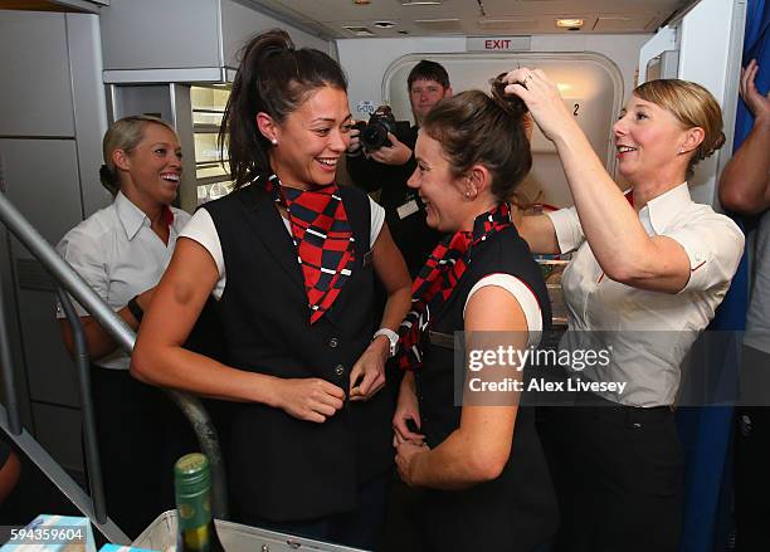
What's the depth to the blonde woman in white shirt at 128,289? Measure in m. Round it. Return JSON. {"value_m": 2.6}
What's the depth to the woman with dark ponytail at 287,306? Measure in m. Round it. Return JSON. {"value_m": 1.8}
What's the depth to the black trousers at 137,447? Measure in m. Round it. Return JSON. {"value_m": 2.5}
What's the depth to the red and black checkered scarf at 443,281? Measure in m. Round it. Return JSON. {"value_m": 1.9}
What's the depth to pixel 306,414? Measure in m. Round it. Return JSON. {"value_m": 1.8}
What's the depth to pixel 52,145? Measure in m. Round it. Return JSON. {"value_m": 3.3}
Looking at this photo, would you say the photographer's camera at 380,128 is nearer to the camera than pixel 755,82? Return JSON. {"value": false}
